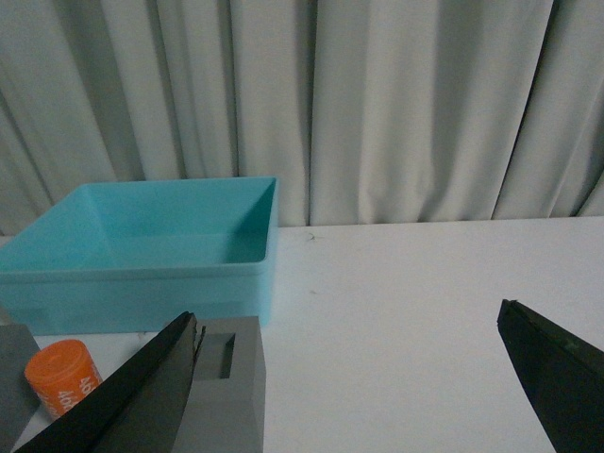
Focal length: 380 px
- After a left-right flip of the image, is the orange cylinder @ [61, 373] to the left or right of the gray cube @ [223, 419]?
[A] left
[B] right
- B
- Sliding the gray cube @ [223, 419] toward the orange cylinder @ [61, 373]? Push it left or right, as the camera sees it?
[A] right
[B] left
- B
